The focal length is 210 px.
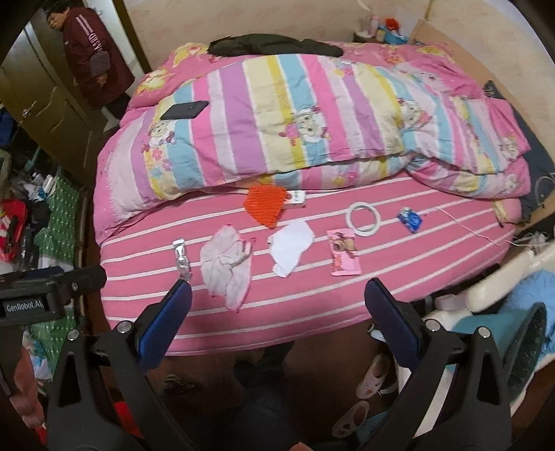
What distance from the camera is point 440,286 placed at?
1.622 feet

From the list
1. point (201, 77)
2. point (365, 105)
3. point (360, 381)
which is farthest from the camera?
point (360, 381)

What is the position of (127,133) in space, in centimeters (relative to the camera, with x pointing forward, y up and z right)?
(55.2, 30.6, -51.7)

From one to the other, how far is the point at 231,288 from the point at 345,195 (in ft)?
1.33

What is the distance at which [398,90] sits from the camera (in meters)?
0.47

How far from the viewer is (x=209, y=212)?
1.933 feet

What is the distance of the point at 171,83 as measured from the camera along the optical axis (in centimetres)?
57.2

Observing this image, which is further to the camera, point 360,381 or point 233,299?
point 360,381

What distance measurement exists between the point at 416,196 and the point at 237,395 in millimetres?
1149

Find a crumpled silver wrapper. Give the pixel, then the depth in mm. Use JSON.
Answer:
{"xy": [182, 258], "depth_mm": 533}

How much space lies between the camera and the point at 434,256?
1.679ft

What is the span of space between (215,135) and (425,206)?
0.66m

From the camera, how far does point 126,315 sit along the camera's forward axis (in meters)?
0.49

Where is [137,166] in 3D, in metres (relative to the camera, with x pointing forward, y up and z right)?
(0.492, 0.158, -0.394)

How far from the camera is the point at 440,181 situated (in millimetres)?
554

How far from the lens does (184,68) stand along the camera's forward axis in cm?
59.0

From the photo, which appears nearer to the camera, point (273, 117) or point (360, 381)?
point (273, 117)

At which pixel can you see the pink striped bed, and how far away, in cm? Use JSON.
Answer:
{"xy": [312, 298], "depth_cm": 49.9}

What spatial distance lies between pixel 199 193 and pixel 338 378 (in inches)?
39.45
